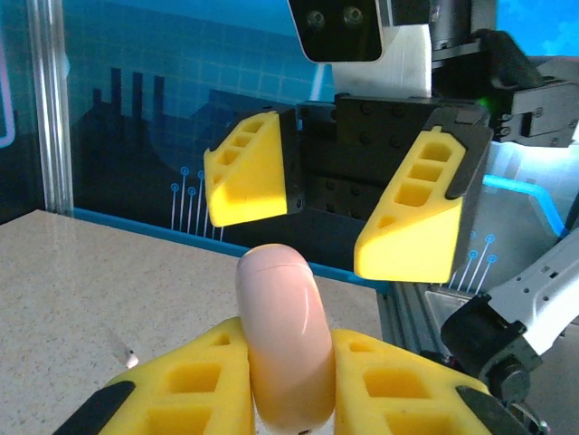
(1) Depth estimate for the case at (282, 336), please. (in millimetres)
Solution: 74 mm
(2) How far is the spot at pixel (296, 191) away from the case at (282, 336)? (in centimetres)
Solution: 13.9 cm
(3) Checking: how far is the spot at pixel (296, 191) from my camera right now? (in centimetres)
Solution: 20.7 cm
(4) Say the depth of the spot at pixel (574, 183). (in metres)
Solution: 0.611 m
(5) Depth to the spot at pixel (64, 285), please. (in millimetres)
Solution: 523 mm
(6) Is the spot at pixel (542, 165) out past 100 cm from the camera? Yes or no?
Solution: No
